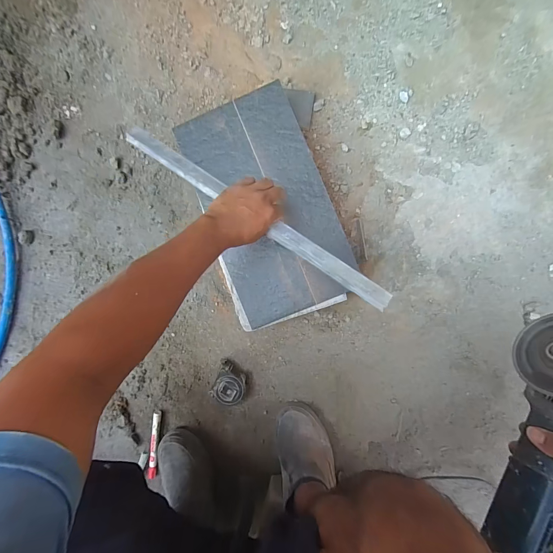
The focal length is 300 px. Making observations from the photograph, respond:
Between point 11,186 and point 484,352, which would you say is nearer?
point 484,352

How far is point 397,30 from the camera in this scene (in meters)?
0.573

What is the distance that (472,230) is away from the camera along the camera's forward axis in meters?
0.577

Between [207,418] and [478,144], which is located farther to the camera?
[207,418]

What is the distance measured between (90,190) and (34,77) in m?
0.288

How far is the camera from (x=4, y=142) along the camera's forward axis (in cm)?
69.8

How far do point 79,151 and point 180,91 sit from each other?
262 mm

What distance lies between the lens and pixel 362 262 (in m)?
0.616

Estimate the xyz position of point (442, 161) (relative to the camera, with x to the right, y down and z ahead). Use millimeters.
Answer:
(313, -216, 574)

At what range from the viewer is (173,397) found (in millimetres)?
663

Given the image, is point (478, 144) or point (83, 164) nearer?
point (478, 144)

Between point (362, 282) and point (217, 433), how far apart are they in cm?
46.9

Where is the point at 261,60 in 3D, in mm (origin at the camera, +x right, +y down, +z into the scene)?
(-30, -452, 637)

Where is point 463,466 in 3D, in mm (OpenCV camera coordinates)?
(372, 378, 606)

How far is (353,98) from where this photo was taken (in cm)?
60.1

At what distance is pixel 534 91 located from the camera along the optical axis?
0.558 metres

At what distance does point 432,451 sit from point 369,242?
43.8cm

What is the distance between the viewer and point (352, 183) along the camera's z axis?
61.4 centimetres

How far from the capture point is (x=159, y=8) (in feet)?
2.187

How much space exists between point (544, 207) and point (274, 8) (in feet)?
2.188

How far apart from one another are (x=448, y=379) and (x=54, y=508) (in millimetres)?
632
